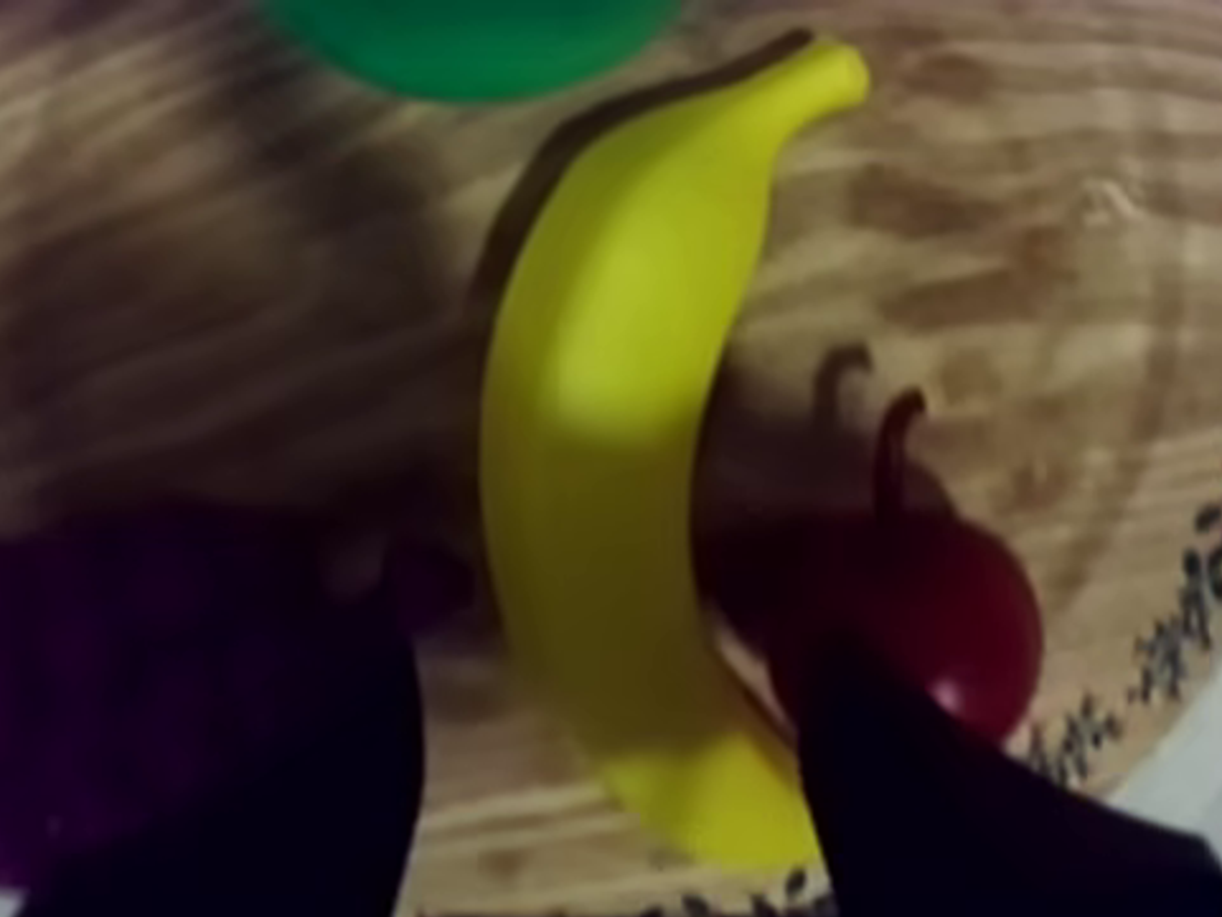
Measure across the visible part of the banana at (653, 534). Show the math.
Actual span ~ 12.6 cm
Edges: (636, 811), (682, 78)
Span in pixels = sqrt((682 - 636)**2 + (811 - 78)**2) = 734 px
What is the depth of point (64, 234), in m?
0.153
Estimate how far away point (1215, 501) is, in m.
0.186
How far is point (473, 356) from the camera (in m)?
0.170
